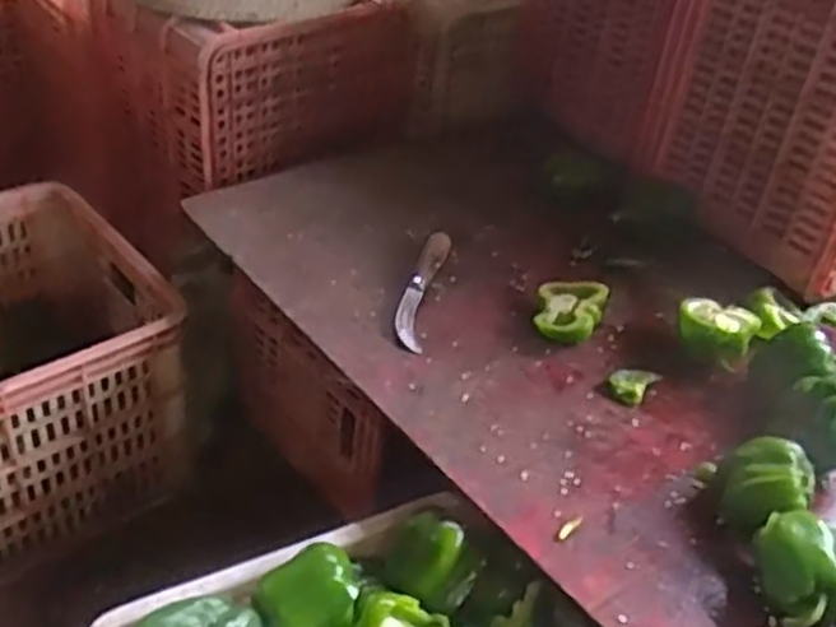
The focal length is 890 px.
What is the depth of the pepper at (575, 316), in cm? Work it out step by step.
Edges: (533, 316), (602, 316)
Real span across the line of sight ≈ 7.2 cm
Apparent span = 602 - 533 = 69 px
Depth = focal length * real span / apparent span = 890 * 7.2 / 69 = 92.9 cm
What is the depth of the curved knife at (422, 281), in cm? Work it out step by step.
Edges: (437, 231), (405, 348)
Real span across the line of sight ≈ 13.0 cm
Apparent span = sqrt((437 - 405)^2 + (348 - 231)^2) = 121 px
Depth = focal length * real span / apparent span = 890 * 13.0 / 121 = 95.6 cm
